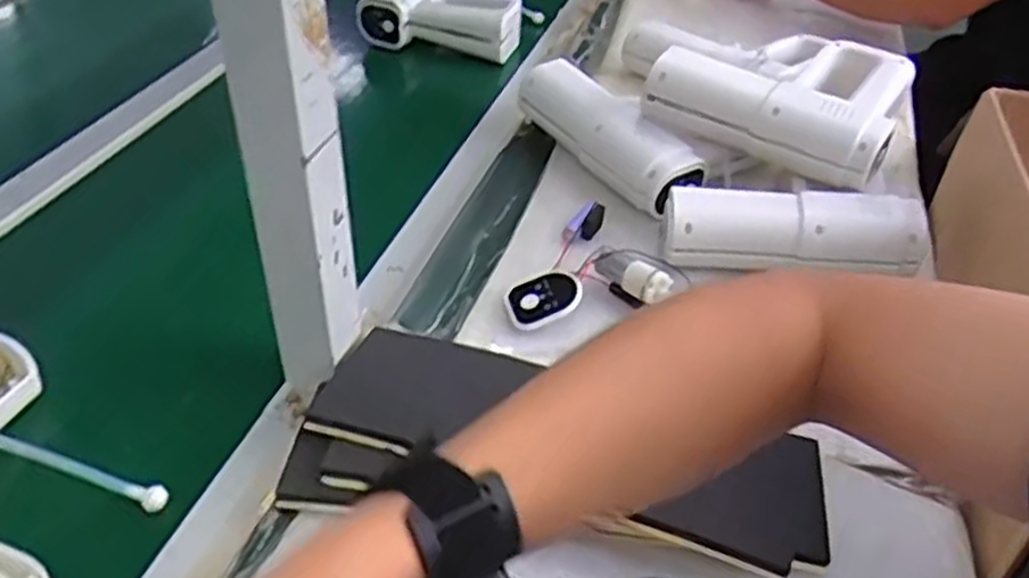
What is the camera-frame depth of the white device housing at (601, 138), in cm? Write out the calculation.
Edge pixels: (539, 64), (692, 185)
Actual size across the line of sight ≈ 18.6 cm
Apparent size = √((692 - 539)² + (185 - 64)²) = 195 px
Focal length ≈ 870 px
Depth = focal length × actual size / apparent size = 870 × 18.6 / 195 = 83.0 cm
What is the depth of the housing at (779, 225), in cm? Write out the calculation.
Edge pixels: (663, 228), (930, 237)
Actual size across the line of sight ≈ 22.3 cm
Apparent size = √((930 - 663)² + (237 - 228)²) = 267 px
Depth = focal length × actual size / apparent size = 870 × 22.3 / 267 = 72.7 cm
